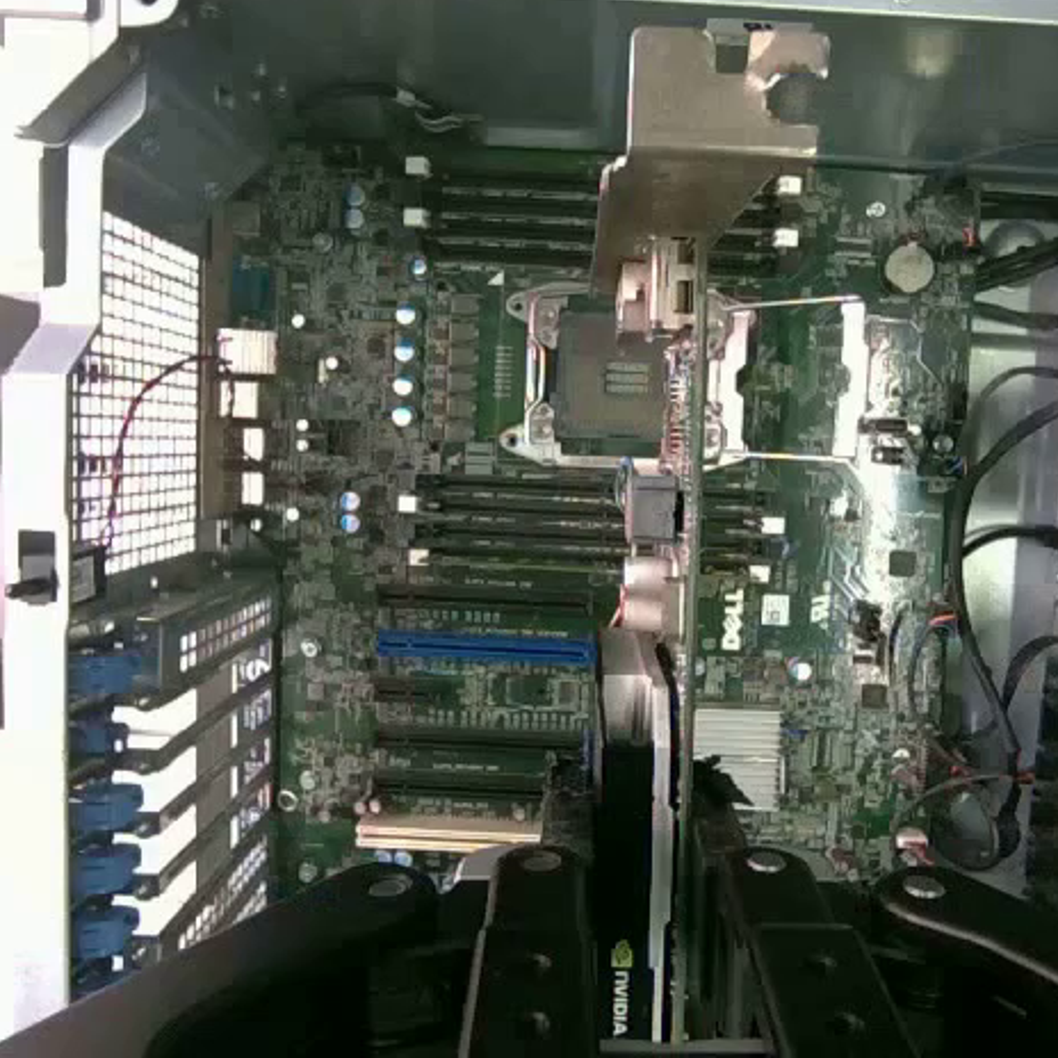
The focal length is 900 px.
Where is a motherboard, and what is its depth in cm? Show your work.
Location: (457, 466)
Edges: (242, 516), (940, 516)
Size in pixels = 940 - 242 = 698 px
Actual size ≈ 29.9 cm
Distance from the camera = focal length * actual size / size in pixels = 900 * 29.9 / 698 = 38.6 cm
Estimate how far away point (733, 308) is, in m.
0.376
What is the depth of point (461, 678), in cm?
39.2
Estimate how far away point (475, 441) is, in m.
0.382
